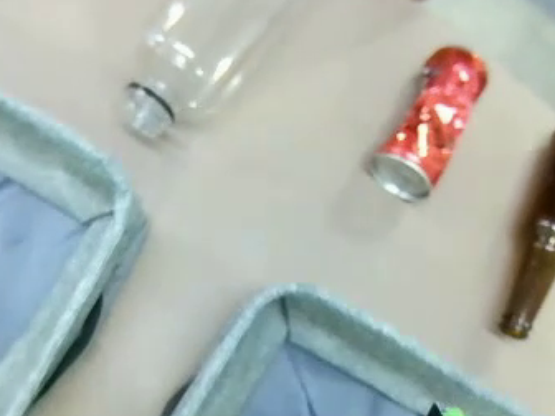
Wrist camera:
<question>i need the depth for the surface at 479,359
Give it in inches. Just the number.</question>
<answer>17.7</answer>
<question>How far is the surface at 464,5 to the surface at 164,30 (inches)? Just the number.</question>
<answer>56.1</answer>
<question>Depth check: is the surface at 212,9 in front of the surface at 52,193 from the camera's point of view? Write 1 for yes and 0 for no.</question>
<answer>0</answer>
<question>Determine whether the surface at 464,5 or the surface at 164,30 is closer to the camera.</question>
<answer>surface at 164,30</answer>
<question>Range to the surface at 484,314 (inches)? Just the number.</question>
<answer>18.1</answer>
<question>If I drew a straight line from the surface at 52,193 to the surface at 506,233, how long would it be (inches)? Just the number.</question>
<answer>14.1</answer>
